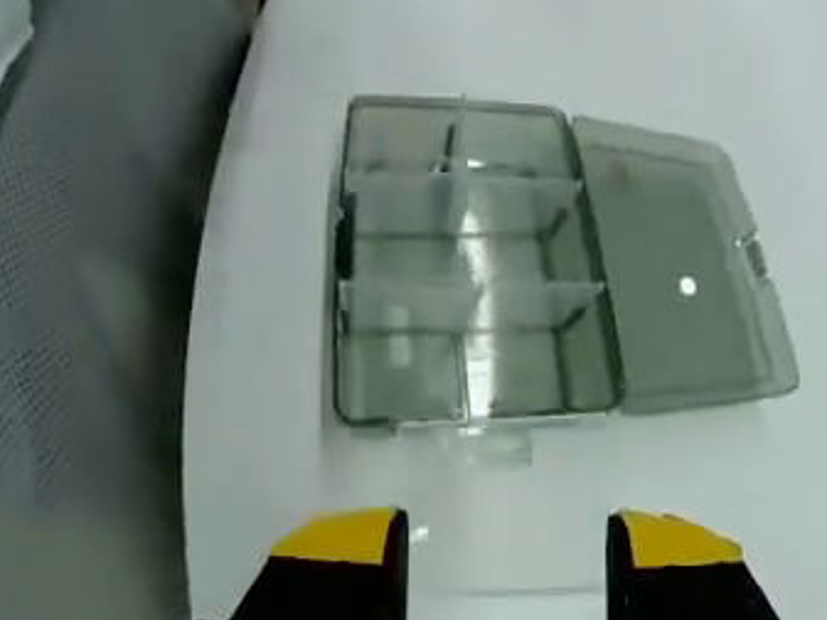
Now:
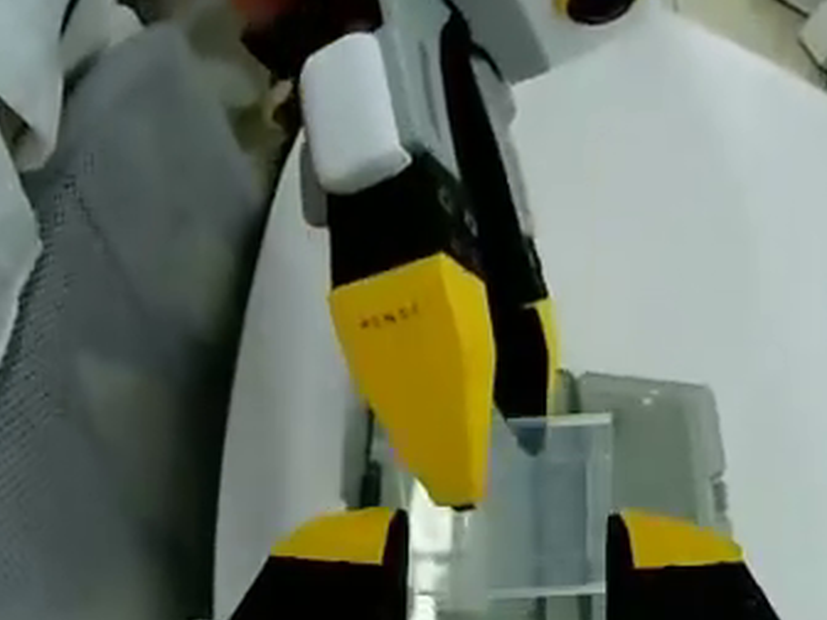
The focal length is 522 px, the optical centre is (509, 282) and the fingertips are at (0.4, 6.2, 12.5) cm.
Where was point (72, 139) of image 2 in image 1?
out of view
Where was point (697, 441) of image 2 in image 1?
[720, 200]
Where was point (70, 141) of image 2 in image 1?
out of view
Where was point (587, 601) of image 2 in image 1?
[614, 353]
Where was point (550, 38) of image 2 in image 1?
out of view
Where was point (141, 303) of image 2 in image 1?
[118, 143]
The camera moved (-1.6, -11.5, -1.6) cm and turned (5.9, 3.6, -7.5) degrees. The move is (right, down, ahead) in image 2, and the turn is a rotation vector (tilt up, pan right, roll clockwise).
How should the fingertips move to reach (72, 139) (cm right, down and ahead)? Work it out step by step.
In image 1: out of view, so can't triangulate
Depth ≈ 16.3 cm
Right of the camera ≈ -19.2 cm
Down from the camera ≈ -6.3 cm
From the fingertips = (right, down, depth) - fingertips = (-19.2, -6.3, 16.3) - (0.4, 6.2, 12.5) = (-19.6, -12.5, 3.8) cm
Would closing now pinch that exact spot? no
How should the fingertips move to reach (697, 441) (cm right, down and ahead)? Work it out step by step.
In image 1: (720, 200)
Lens distortion: too large to triangulate
Depth ≈ 32.6 cm
Right of the camera ≈ 12.8 cm
Down from the camera ≈ 10.8 cm
From the fingertips = (right, down, depth) - fingertips = (12.8, 10.8, 32.6) - (0.4, 6.2, 12.5) = (12.4, 4.6, 20.1) cm
Would closing now pinch that exact spot? no
